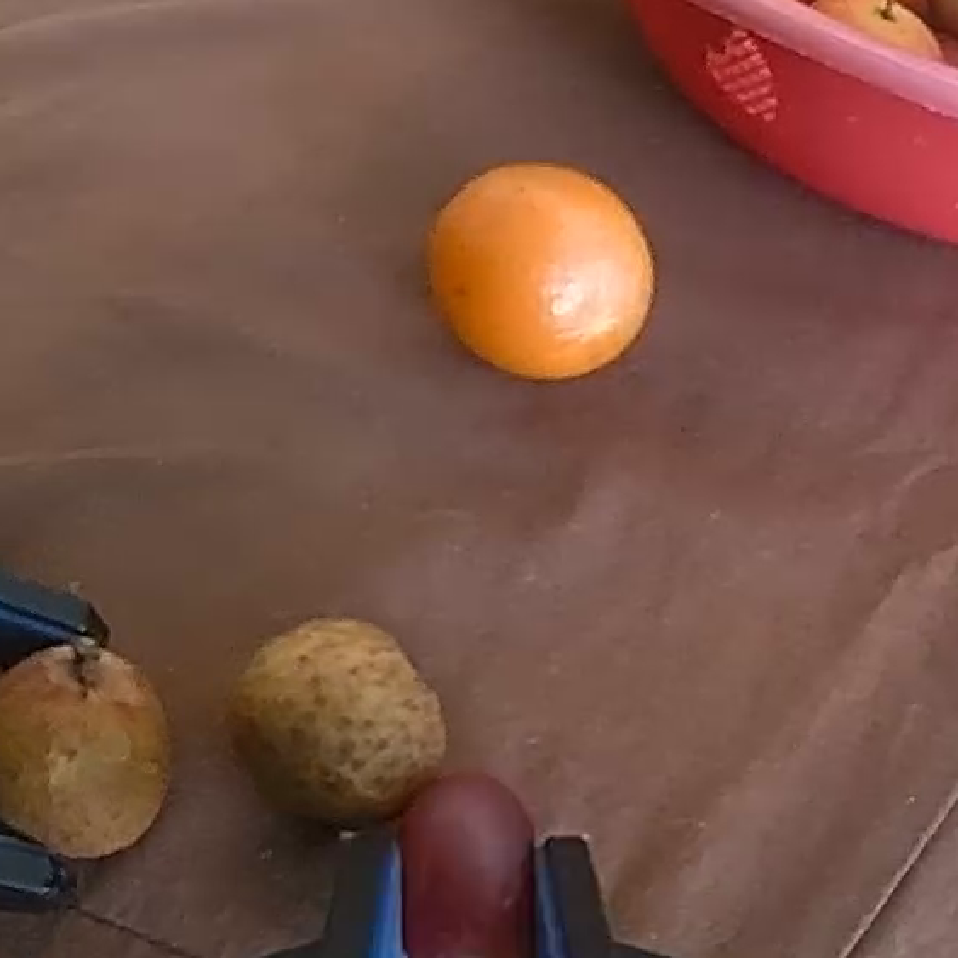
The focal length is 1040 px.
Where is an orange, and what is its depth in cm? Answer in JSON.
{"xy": [538, 257], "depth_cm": 15.0}
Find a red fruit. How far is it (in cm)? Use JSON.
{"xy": [461, 834], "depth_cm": 11.6}
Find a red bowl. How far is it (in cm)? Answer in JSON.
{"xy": [953, 150], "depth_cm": 15.0}
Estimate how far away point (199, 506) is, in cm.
15.9
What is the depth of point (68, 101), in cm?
21.5
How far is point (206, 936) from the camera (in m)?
0.128
